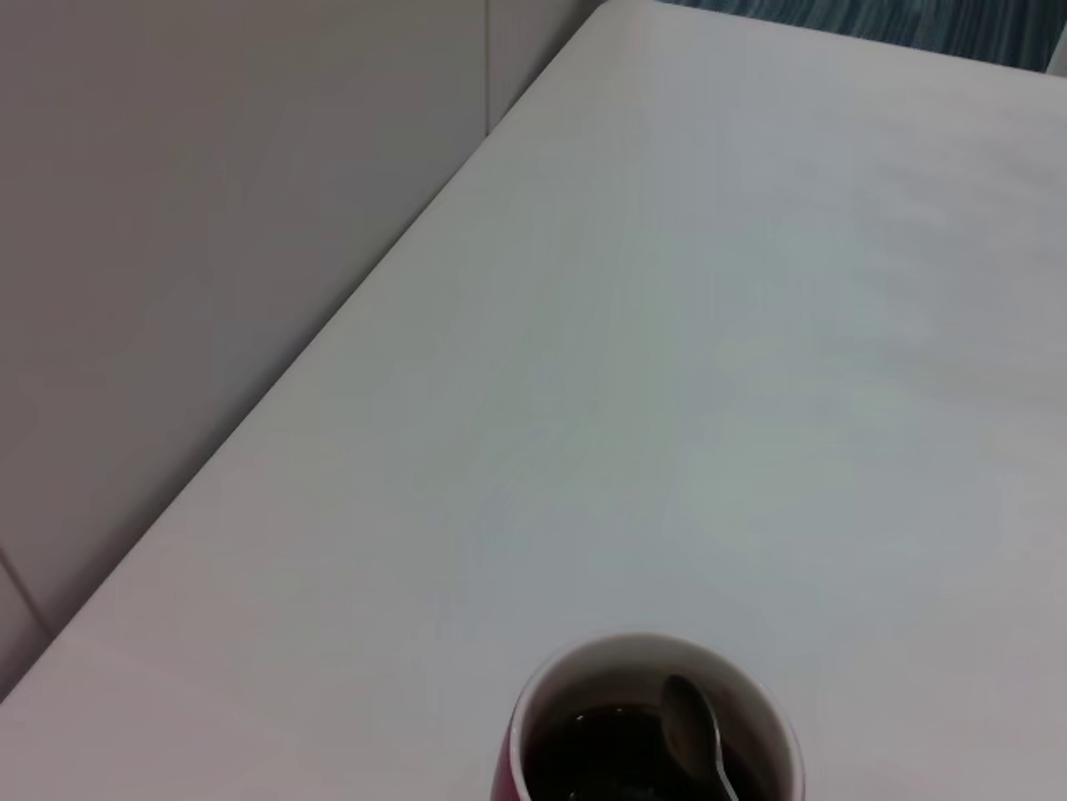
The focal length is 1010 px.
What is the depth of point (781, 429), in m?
0.471
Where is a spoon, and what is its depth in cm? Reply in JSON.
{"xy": [692, 728], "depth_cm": 30.8}
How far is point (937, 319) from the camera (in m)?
0.524
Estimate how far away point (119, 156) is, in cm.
35.9
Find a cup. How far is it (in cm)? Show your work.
Pixel: (530, 723)
Edge pixels: (512, 717), (777, 717)
Apparent size = 777 − 512 = 265 px
Real size ≈ 7.5 cm
Distance from the camera = focal length × real size ÷ apparent size = 1010 × 7.5 ÷ 265 = 28.6 cm
